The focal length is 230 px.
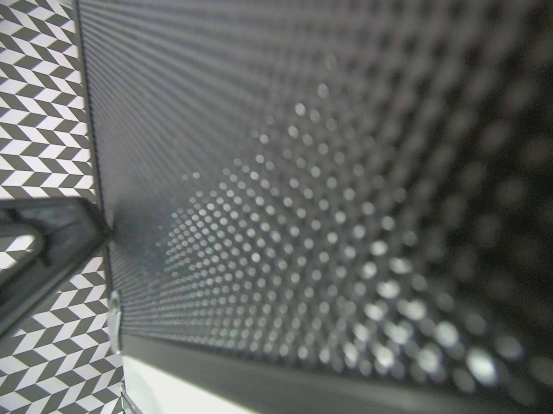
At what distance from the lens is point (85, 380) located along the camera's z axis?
0.470m

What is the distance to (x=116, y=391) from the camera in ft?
1.626

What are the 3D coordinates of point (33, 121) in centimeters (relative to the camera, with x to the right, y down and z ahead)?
(-44.7, -14.7, 48.0)

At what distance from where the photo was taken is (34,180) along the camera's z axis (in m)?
0.475

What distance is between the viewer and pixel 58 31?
0.515 metres

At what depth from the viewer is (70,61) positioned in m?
0.520

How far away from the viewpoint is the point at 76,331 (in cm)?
47.3

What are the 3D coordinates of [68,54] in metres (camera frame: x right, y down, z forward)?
(-0.418, -0.288, 0.520)

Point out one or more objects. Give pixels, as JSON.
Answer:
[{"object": "blurred lid", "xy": [323, 214]}]

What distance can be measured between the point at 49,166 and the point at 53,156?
0.78 inches

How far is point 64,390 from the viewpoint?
452 mm

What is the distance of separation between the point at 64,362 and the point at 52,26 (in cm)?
60.0

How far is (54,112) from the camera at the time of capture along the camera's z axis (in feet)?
1.633

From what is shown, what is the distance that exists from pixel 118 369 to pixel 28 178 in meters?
0.381

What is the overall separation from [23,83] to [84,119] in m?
0.090
